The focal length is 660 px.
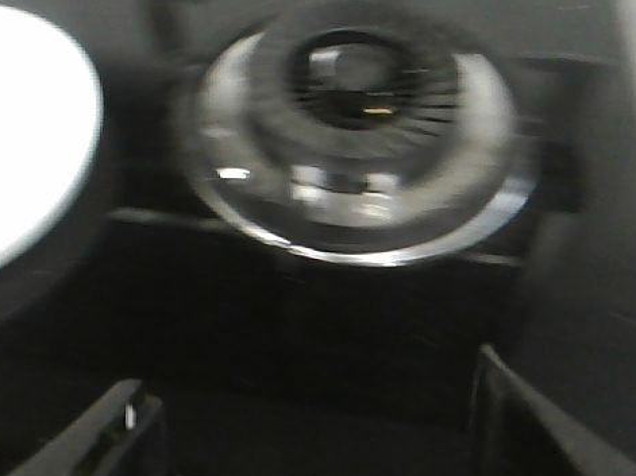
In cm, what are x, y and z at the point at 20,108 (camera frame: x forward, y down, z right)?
(34.0, -6.7, -15.3)

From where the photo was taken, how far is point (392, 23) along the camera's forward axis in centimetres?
34.6

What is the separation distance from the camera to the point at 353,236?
29.6 centimetres

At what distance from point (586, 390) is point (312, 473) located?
0.373ft

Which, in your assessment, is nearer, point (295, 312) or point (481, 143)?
point (295, 312)

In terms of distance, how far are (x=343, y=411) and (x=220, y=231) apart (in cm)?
10.2

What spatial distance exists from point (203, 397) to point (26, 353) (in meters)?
0.077

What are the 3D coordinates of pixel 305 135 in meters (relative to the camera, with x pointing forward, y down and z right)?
(0.299, -0.046, -0.006)

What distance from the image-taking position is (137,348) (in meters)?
0.275

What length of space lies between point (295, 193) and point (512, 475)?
225mm

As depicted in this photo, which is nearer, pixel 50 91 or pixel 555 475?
pixel 555 475

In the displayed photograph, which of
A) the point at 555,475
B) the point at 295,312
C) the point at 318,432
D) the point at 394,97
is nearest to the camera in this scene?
the point at 555,475

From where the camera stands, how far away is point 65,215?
0.313m

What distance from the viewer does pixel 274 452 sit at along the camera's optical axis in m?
0.252

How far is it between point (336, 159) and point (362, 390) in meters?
0.099

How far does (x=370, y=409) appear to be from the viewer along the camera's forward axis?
26.2 centimetres

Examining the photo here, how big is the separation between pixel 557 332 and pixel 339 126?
0.432 feet

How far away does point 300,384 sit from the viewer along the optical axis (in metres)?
0.267

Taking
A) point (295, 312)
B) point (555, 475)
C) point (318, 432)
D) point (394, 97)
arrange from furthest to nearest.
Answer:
point (394, 97)
point (295, 312)
point (318, 432)
point (555, 475)

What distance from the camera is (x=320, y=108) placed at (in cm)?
31.7

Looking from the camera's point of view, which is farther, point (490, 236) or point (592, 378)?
point (490, 236)

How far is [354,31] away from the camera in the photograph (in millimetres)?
342

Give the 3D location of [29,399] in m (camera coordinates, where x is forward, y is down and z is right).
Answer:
(0.262, 0.064, -0.114)
